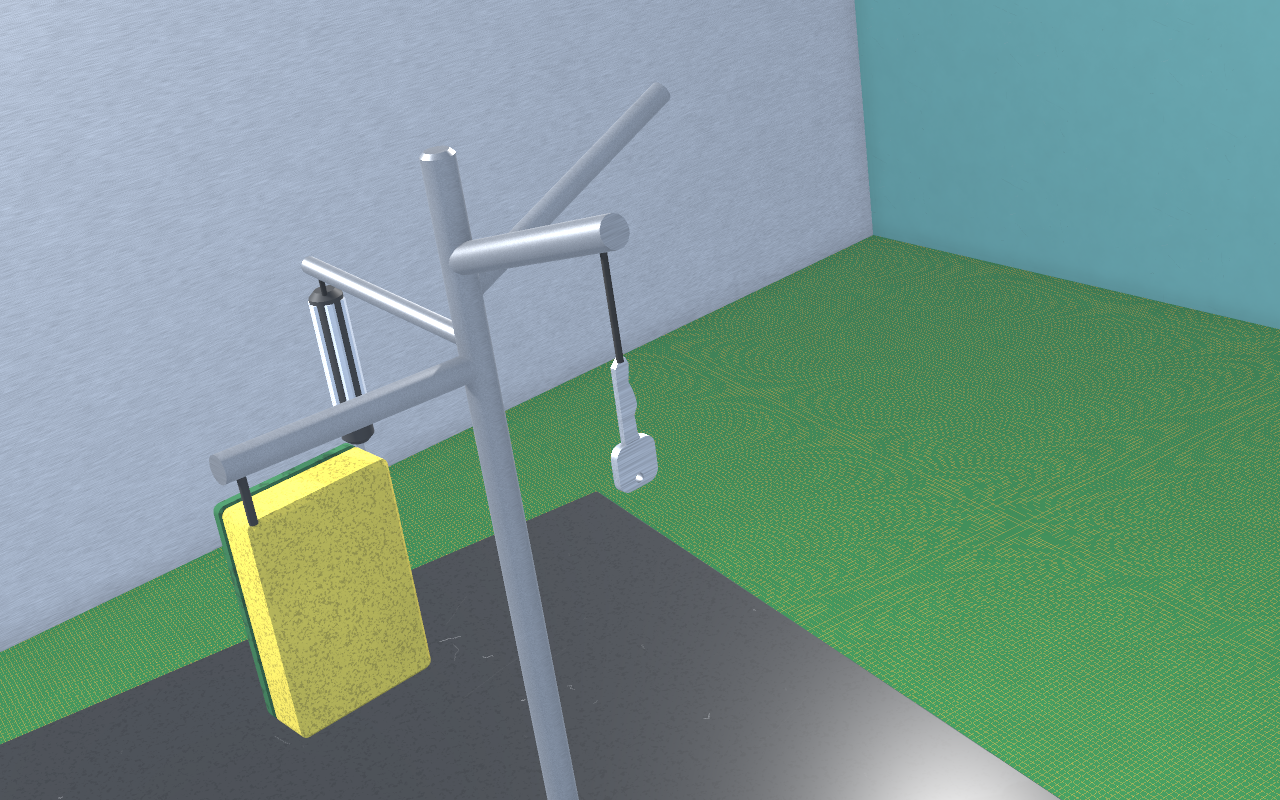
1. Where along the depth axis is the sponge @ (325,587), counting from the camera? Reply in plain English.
In this image, the depth of the sponge @ (325,587) is roughly 65.0 centimetres.
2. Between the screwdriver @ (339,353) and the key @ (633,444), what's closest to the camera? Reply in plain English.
In the depth comparison of the screwdriver @ (339,353) and the key @ (633,444), the closer one is the key.
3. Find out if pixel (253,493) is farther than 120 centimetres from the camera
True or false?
false
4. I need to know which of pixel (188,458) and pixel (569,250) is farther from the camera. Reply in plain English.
Between pixel (188,458) and pixel (569,250), the object deeper in the scene is pixel (188,458).
